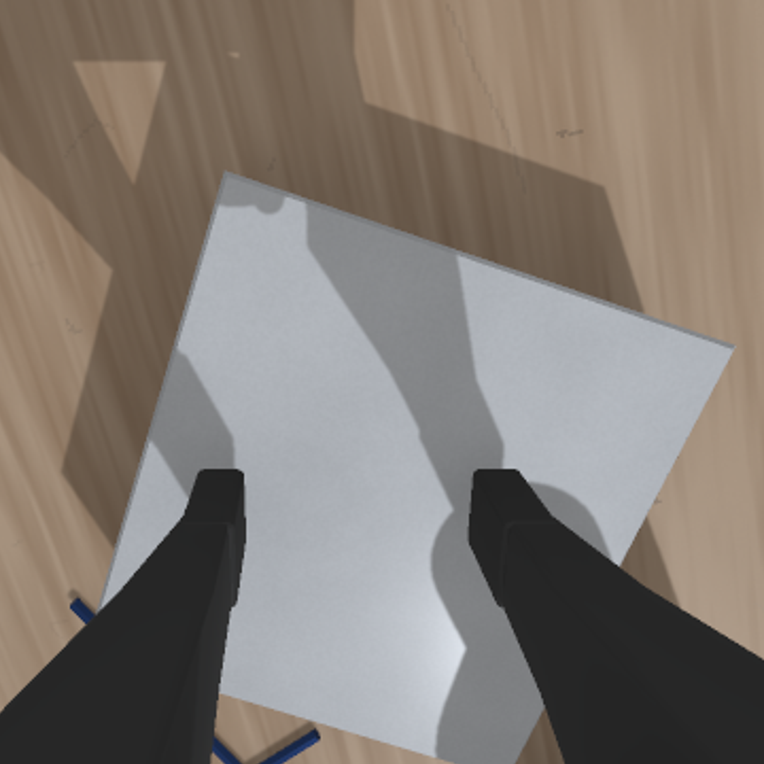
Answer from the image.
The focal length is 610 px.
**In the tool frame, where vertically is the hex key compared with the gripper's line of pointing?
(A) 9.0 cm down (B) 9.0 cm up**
A

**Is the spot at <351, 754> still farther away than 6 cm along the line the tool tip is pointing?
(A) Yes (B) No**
B

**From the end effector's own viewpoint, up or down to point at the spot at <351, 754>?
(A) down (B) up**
A

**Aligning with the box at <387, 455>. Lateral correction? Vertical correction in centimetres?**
0.6 cm right; 0.8 cm up

